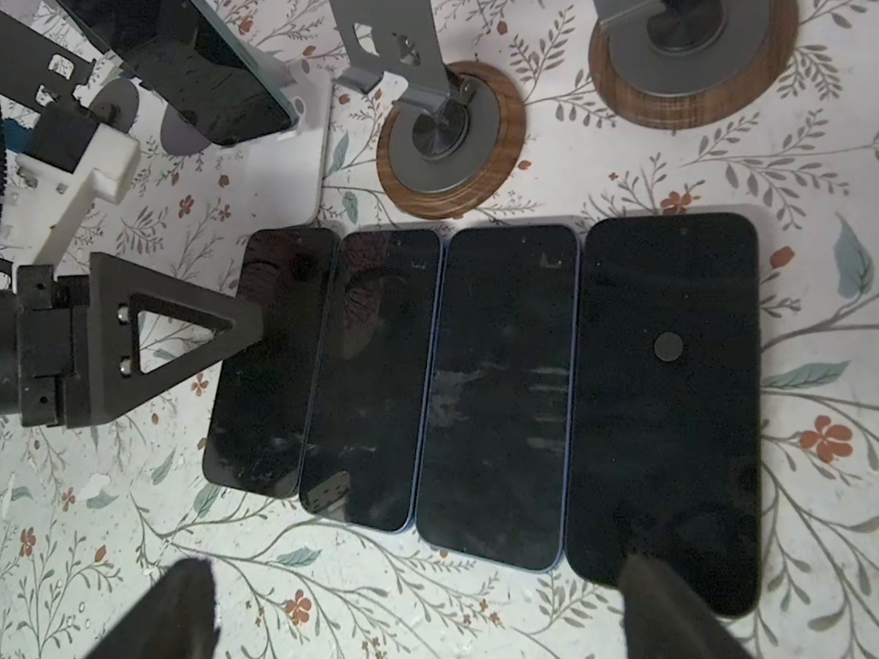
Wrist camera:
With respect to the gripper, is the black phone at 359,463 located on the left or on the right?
left

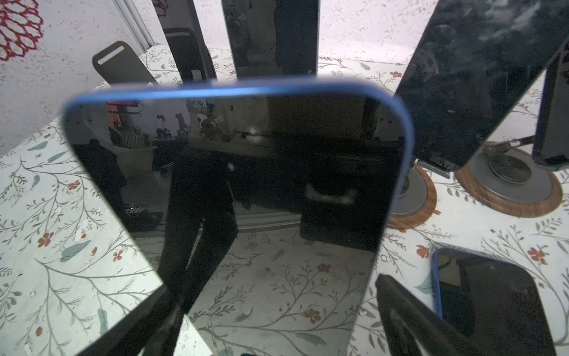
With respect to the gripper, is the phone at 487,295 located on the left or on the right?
right

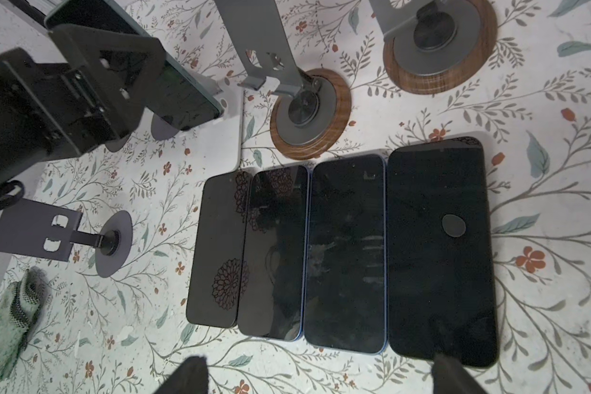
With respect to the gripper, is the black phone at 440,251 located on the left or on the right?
right

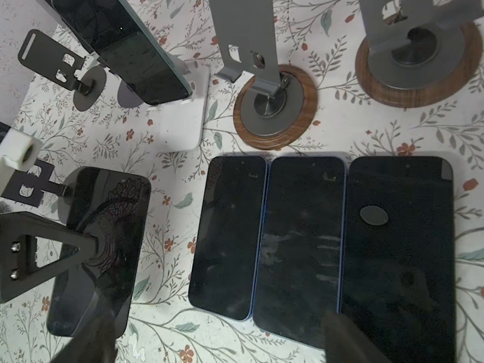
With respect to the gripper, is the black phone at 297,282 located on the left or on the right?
right

